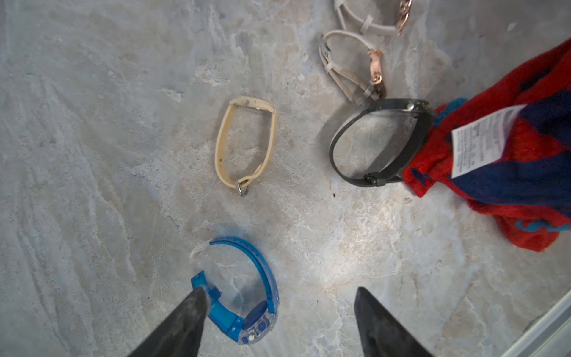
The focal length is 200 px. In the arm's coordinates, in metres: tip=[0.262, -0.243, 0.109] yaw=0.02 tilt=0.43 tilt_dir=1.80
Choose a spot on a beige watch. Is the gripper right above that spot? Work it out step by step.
Beige watch: pixel (246, 102)
Going straight down, the gripper lands at: (291, 233)
Gap right in the picture ≈ -0.032 m
Gap up in the picture ≈ 0.105 m
Picture right, in the arm's axes = (cos(yaw), sin(yaw)) = (cos(0.02), sin(0.02)) = (1.000, 0.020)
Picture up, in the arm's axes = (-sin(yaw), cos(yaw)) = (-0.020, 1.000)
Move = gap right × picture right + gap up × picture up = -0.032 × (1.000, 0.020) + 0.105 × (-0.020, 1.000) = (-0.034, 0.104) m
Target = tip + move = (0.262, -0.243) + (-0.034, 0.104) = (0.228, -0.139) m
Length of the move = √((-0.034)² + 0.104²) = 0.109 m
Lined up (within 0.02 m)? 0.109 ≥ 0.02, so no
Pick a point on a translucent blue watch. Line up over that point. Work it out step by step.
Translucent blue watch: pixel (246, 330)
Going straight down, the gripper lands at: (291, 233)
Gap right in the picture ≈ -0.036 m
Gap up in the picture ≈ -0.068 m
Picture right, in the arm's axes = (cos(yaw), sin(yaw)) = (cos(0.02), sin(0.02)) = (1.000, 0.020)
Picture up, in the arm's axes = (-sin(yaw), cos(yaw)) = (-0.020, 1.000)
Move = gap right × picture right + gap up × picture up = -0.036 × (1.000, 0.020) + (-0.068) × (-0.020, 1.000) = (-0.035, -0.069) m
Target = tip + move = (0.262, -0.243) + (-0.035, -0.069) = (0.227, -0.312) m
Length of the move = √((-0.035)² + (-0.069)²) = 0.077 m
Lined up already (within 0.02 m)? 0.077 ≥ 0.02, so no
